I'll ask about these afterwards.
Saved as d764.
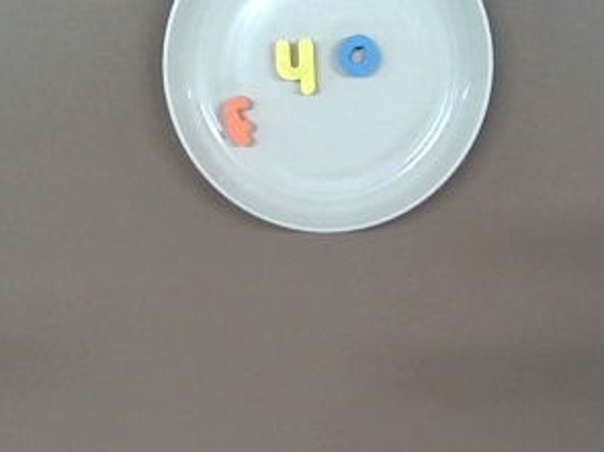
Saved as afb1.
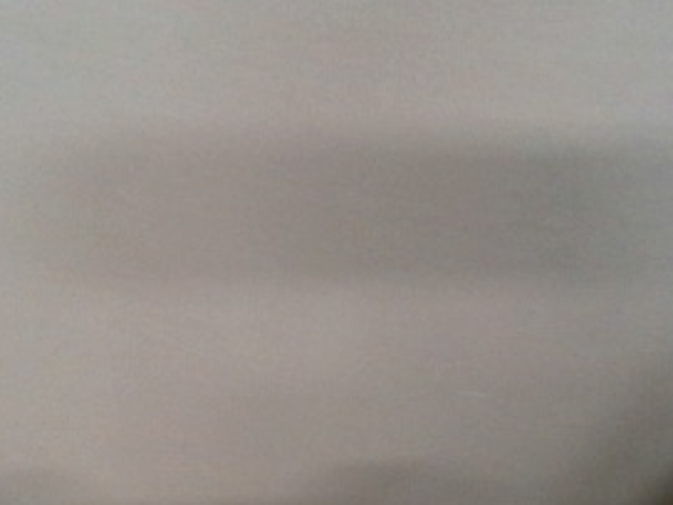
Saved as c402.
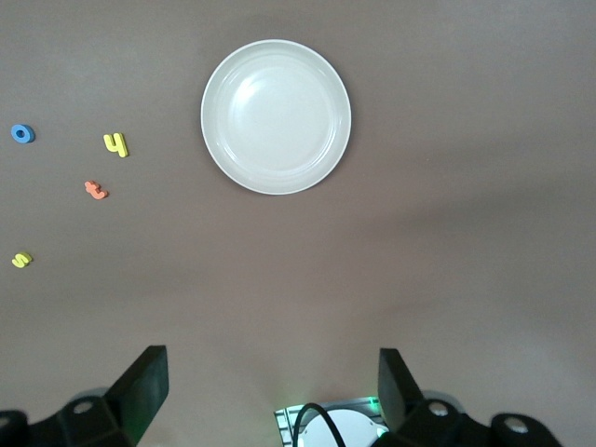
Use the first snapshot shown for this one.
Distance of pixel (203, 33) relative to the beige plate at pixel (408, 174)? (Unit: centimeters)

I'd say 15 cm.

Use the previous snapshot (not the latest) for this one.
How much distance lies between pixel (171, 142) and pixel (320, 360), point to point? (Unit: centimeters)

6 cm

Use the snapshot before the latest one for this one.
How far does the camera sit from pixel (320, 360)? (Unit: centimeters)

Roughly 22 cm from the viewpoint.

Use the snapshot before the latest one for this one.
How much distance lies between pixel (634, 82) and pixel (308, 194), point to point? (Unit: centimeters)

My estimate is 8 cm.

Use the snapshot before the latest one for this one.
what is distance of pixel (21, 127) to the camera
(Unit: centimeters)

About 20 cm.

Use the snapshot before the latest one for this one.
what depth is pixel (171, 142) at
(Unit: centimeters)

21 cm from the camera.

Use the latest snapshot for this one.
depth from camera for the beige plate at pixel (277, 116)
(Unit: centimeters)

Depth: 49 cm.

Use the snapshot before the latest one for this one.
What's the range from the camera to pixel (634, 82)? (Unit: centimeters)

Its depth is about 22 cm.

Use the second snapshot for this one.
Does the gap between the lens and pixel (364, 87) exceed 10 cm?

yes

